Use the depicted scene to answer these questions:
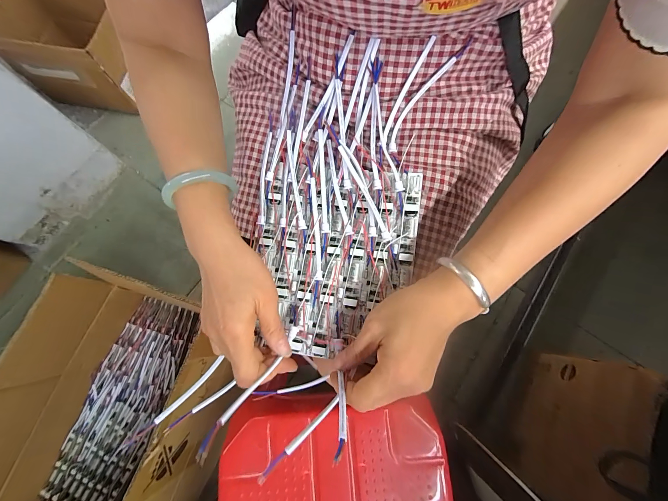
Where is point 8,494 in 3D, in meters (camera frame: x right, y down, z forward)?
(-0.573, 0.430, 0.500)

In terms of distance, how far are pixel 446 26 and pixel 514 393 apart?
0.897 metres

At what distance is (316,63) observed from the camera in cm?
31.2

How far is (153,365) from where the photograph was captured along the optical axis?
0.643m

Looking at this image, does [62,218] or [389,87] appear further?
[62,218]

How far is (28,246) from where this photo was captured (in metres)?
0.876

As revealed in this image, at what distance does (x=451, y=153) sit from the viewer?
1.047ft

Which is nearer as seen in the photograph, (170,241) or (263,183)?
(263,183)

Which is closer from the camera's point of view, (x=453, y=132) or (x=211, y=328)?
(x=211, y=328)

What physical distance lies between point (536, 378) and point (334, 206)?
79.9cm

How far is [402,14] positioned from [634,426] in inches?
28.75

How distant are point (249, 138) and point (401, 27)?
20.2 centimetres

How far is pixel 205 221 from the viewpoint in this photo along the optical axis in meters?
0.250

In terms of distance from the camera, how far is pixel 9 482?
0.497 m

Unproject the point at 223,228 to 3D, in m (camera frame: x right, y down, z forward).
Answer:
(-0.098, -0.019, 0.252)

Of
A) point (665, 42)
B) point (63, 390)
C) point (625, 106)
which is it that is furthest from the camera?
point (63, 390)

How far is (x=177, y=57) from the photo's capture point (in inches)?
10.78

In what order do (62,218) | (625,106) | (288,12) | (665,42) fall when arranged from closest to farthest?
(665,42), (625,106), (288,12), (62,218)

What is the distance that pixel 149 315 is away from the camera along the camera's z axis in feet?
2.217

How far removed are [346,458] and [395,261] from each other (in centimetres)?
25.1

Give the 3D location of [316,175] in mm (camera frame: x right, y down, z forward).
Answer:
(-20, -85, 323)

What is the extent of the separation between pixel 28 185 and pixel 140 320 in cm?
51.5

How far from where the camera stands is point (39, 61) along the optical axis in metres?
0.860
